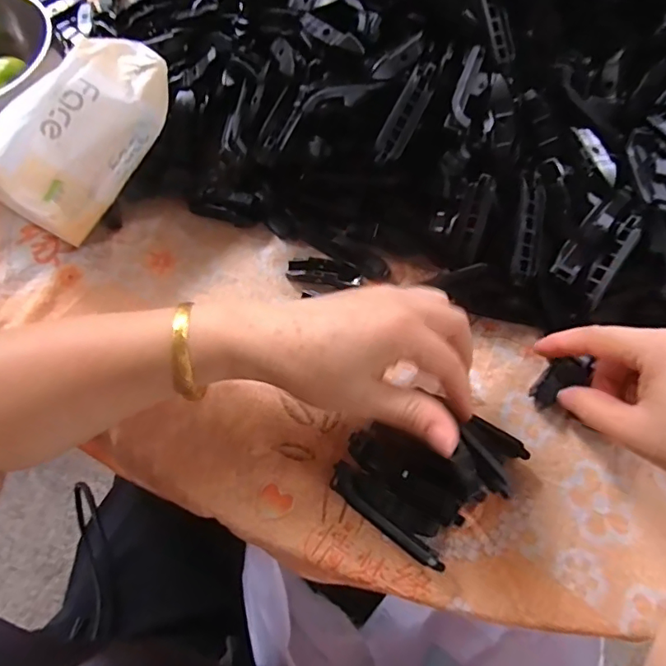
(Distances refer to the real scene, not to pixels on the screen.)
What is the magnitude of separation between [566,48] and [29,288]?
416mm

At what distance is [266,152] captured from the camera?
314 millimetres

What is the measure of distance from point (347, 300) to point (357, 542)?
0.458 feet

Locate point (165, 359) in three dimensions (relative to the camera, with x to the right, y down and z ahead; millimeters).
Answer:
(-87, 13, 256)

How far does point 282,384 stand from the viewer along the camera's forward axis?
0.253 metres

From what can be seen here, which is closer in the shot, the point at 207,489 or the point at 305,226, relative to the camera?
the point at 207,489

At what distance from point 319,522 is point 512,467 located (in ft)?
0.395

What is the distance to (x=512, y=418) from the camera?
33.3 cm

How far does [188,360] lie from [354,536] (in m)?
0.141

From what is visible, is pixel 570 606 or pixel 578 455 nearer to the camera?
pixel 570 606

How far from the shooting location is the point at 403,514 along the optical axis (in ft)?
0.968

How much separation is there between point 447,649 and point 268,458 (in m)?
0.425

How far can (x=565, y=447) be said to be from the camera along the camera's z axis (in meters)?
0.328

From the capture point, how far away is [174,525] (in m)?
0.504

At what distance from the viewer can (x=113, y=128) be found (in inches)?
12.26

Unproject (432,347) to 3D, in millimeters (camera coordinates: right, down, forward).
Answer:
(49, 6, 259)

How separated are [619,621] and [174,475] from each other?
0.262 meters

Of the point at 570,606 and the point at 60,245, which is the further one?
the point at 60,245

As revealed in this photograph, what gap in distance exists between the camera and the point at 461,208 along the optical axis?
1.080ft

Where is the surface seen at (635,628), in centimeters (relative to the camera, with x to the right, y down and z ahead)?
(16.5, 16.1, 30.1)

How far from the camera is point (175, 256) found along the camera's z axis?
35.2cm
